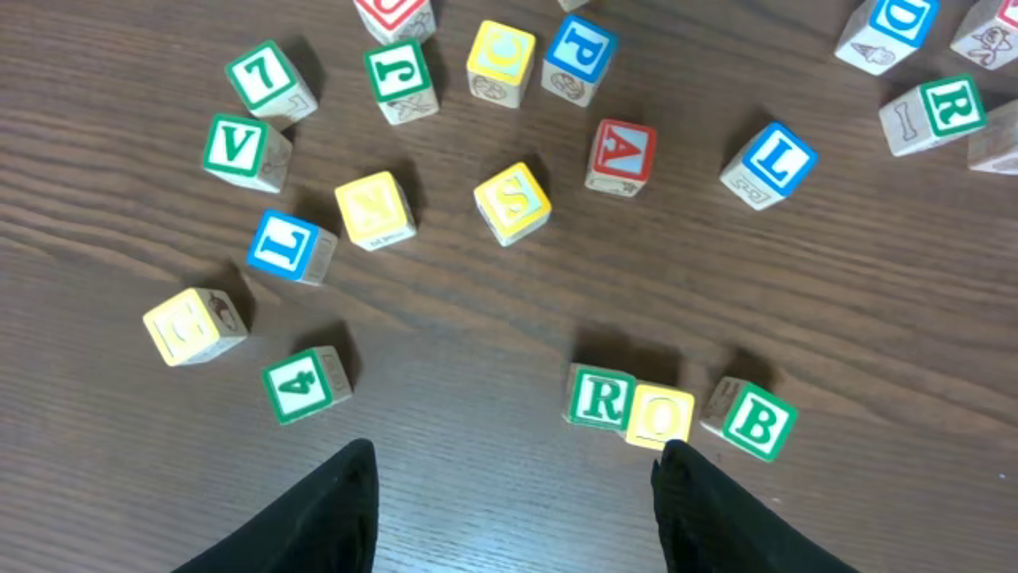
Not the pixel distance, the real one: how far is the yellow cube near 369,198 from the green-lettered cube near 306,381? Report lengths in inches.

3.8

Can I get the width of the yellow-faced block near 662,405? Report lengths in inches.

1.2

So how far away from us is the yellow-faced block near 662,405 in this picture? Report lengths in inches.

10.0

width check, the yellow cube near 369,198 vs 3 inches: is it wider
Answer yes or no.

No.

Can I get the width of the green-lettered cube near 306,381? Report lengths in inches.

1.5

